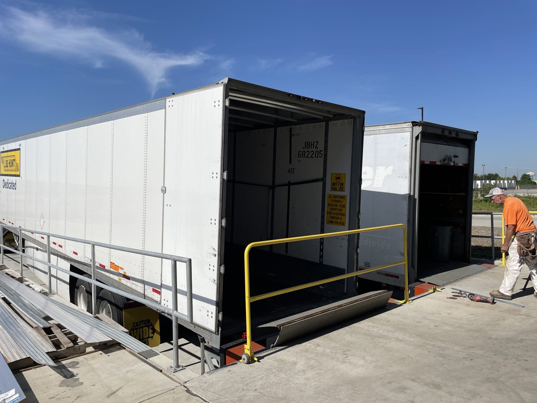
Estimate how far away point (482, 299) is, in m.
5.785
